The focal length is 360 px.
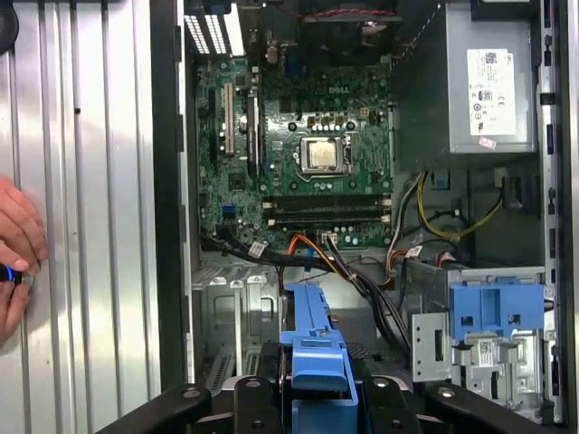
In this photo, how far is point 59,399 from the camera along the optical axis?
0.464 metres

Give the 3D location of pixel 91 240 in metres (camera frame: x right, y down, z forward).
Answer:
(-0.257, 0.023, 0.466)

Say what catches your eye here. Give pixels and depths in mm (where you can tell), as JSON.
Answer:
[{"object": "blue rail", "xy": [312, 347], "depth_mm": 137}, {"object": "metal drive cage", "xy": [231, 316]}]

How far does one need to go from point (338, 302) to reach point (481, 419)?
15.09 inches

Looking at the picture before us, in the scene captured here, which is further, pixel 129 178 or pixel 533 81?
pixel 129 178

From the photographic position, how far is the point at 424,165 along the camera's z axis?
398mm

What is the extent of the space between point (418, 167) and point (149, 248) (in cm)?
35.1

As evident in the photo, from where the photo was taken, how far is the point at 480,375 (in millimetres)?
321

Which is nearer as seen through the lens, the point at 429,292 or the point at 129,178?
the point at 429,292

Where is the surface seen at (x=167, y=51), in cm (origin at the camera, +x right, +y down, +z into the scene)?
(-10.0, -14.1, 29.5)

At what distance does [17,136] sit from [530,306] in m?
0.617

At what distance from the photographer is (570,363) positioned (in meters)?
0.312

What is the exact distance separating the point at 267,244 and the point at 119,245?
0.195 meters

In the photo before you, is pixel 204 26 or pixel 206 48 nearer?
pixel 204 26

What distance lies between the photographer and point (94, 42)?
1.529 feet

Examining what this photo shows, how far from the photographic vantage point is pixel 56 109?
464 millimetres

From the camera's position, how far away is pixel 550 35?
313 millimetres

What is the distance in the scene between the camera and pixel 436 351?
31.8 centimetres
